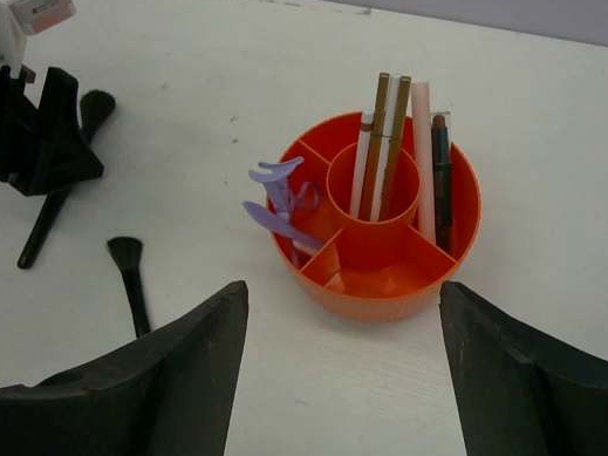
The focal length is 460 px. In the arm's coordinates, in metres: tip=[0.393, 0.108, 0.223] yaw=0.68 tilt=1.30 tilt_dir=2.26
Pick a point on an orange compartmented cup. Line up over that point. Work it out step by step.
Orange compartmented cup: pixel (377, 272)
Spot straight below the gripper: (356, 385)
Gap right in the image ≈ 0.019 m
Gap up in the image ≈ 0.080 m
Image right, in the arm's axes = (cos(yaw), sin(yaw)) = (cos(0.68), sin(0.68)) = (0.778, 0.629)
Image up, in the arm's axes = (-sin(yaw), cos(yaw)) = (-0.629, 0.778)
Move = gap right × image right + gap up × image up = 0.019 × (0.778, 0.629) + 0.080 × (-0.629, 0.778) = (-0.036, 0.074) m
Goal = tip + move = (0.393, 0.108) + (-0.036, 0.074) = (0.357, 0.182) m
Distance to move = √((-0.036)² + 0.074²) = 0.082 m
Lined up before moving (within 0.02 m)? 0.082 ≥ 0.02, so no
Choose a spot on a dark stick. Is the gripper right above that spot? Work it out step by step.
Dark stick: pixel (98, 104)
Spot straight below the gripper: (356, 385)
Gap right in the image ≈ -0.253 m
Gap up in the image ≈ 0.265 m
Image right, in the arm's axes = (cos(yaw), sin(yaw)) = (cos(0.68), sin(0.68)) = (0.778, 0.629)
Image up, in the arm's axes = (-sin(yaw), cos(yaw)) = (-0.629, 0.778)
Move = gap right × image right + gap up × image up = -0.253 × (0.778, 0.629) + 0.265 × (-0.629, 0.778) = (-0.364, 0.047) m
Goal = tip + move = (0.393, 0.108) + (-0.364, 0.047) = (0.029, 0.155) m
Distance to move = √((-0.364)² + 0.047²) = 0.367 m
Lined up (within 0.02 m)? 0.367 ≥ 0.02, so no
